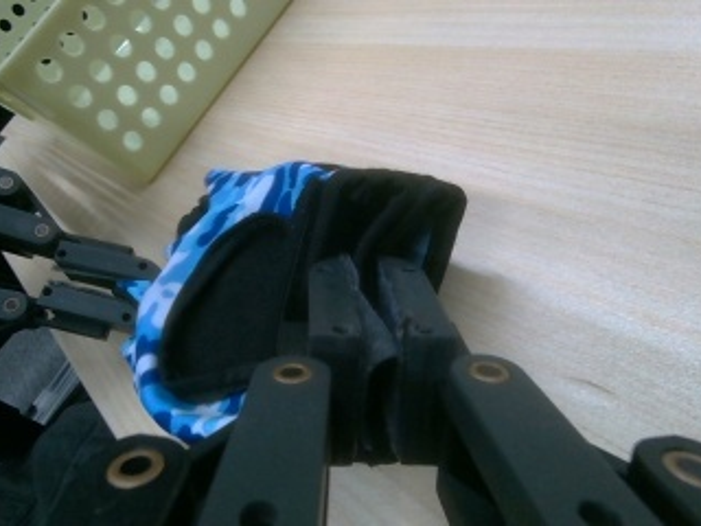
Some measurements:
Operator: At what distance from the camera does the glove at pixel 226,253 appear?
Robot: It's 0.129 m away.
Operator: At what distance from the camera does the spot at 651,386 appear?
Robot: It's 0.105 m away.
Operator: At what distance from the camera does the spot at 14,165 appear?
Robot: It's 0.381 m away.
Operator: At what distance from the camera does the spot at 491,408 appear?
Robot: It's 0.064 m away.
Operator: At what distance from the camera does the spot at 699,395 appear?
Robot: It's 0.101 m away.
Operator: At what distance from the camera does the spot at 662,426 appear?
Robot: It's 0.101 m away.
